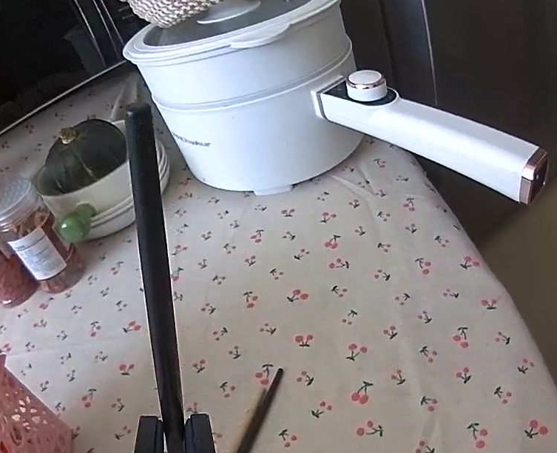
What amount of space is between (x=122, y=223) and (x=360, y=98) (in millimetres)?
283

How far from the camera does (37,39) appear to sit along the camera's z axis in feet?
1.730

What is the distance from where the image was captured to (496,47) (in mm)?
549

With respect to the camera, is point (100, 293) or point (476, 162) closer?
point (476, 162)

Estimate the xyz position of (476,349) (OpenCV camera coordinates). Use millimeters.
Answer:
(145, 80, 298)

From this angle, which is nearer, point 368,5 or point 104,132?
point 104,132

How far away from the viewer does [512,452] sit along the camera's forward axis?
23.3cm

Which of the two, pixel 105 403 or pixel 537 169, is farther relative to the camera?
pixel 105 403

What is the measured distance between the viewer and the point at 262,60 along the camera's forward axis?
37.6 centimetres

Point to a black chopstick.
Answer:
(155,266)

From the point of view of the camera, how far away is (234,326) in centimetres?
36.4

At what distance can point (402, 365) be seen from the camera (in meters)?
0.304

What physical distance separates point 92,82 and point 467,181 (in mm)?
589

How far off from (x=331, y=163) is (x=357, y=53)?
217 mm

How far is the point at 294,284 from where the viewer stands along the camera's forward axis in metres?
0.383

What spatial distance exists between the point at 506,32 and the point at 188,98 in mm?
463

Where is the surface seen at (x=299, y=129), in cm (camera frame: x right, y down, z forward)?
(2.2, -9.2, 42.9)

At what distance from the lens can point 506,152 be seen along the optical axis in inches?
11.45
